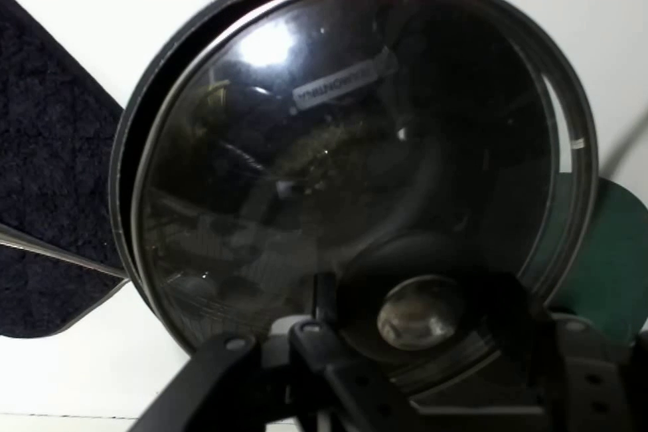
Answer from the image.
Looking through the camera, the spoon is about 286 mm away.
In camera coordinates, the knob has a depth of 164 mm.
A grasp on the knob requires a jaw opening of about 31 mm.
